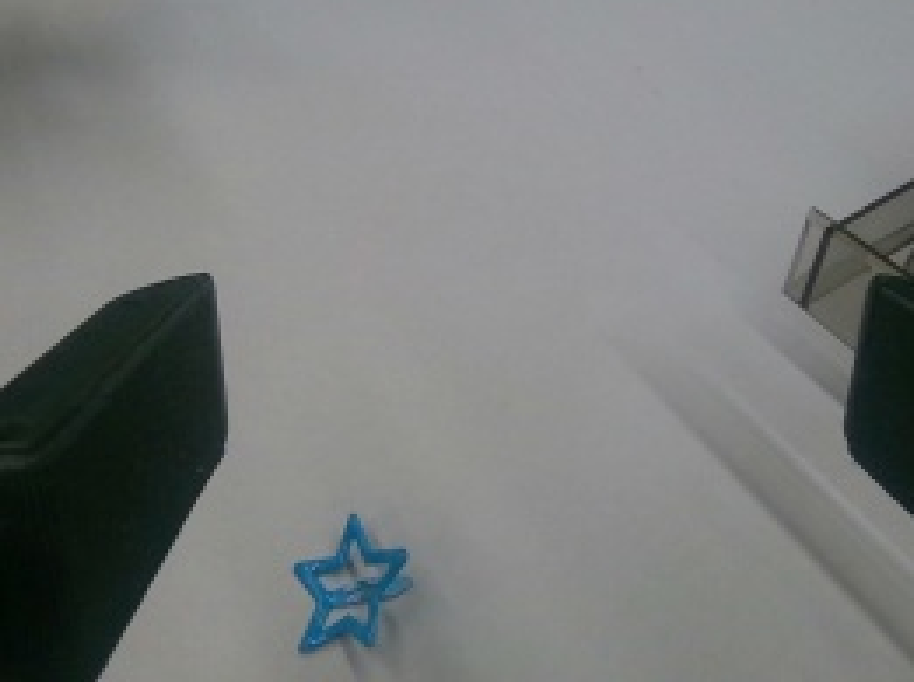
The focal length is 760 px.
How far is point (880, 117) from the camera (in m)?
0.32
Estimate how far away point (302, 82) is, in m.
0.35
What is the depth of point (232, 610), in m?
0.18
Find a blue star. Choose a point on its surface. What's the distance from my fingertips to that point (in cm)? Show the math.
Where the fingertips would meet: at (514, 306), depth ≈ 11.2 cm
Blue star: at (369, 585), depth ≈ 17.9 cm
Ahead = object depth - fingertip depth = 17.9 - 11.2 = 6.7 cm
Right of the fingertips ≈ -2.9 cm
Down from the fingertips ≈ 7.0 cm
Total distance = √(ahead² + right² + down²) = √(6.7² + (-2.9)² + 7.0²) = 10.1 cm
